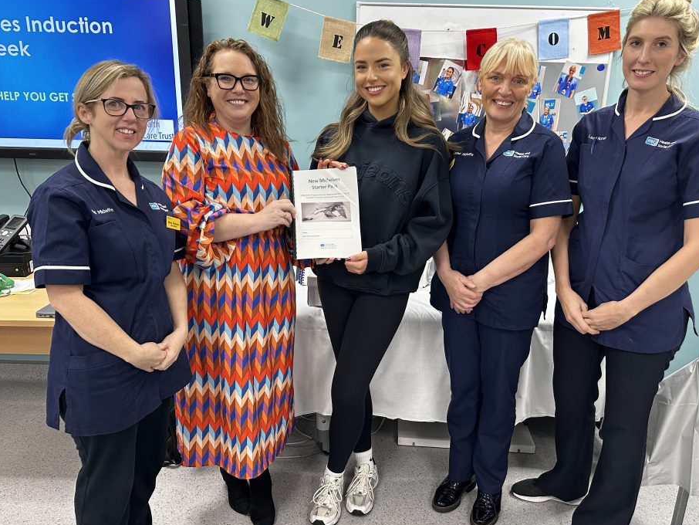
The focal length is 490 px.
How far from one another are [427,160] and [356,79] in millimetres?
326

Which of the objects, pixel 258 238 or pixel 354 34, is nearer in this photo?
pixel 258 238

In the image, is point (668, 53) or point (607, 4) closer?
point (668, 53)

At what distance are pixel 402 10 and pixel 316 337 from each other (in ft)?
5.66

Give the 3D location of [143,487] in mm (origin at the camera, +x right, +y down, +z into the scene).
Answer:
(-593, 647, 1433)

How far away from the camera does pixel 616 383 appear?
147 cm

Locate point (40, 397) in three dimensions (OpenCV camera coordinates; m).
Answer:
(-1.68, 0.74, 2.72)

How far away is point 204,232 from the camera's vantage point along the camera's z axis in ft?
4.58

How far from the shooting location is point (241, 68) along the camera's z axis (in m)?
1.42

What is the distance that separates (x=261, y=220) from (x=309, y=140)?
146cm

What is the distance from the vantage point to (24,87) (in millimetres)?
2585

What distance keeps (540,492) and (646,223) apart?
3.81 feet

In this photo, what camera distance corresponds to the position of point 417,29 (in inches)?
100

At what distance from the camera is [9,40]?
2.52 m

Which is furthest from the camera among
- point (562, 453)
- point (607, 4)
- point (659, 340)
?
point (607, 4)

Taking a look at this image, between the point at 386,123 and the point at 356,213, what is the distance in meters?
0.30

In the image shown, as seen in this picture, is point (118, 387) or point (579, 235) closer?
point (118, 387)

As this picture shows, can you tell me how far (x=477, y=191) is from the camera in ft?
5.01

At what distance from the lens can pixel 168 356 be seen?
1.26m

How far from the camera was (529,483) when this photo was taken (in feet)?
6.41

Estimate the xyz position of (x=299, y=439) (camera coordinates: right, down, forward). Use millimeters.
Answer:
(-233, 832, 2320)

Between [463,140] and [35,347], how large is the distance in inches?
77.6

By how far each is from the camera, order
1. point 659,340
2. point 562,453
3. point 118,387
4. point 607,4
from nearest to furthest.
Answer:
point 118,387 < point 659,340 < point 562,453 < point 607,4
